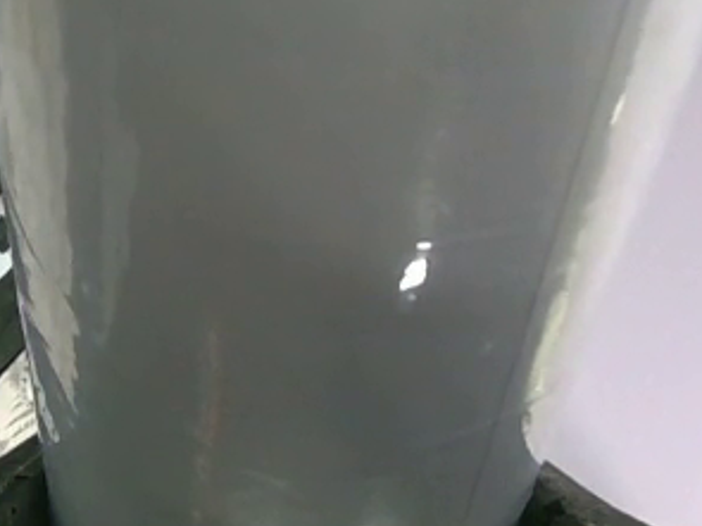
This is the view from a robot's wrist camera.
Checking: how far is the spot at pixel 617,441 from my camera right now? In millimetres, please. Approx. 874 mm
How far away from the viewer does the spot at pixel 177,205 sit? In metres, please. Approx. 0.074 m
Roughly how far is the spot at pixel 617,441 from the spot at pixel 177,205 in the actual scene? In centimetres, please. Approx. 86.0 cm
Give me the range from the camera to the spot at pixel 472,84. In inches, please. Approx. 2.7 in
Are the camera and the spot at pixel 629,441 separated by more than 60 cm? Yep
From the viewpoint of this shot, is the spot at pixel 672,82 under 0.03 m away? Nope
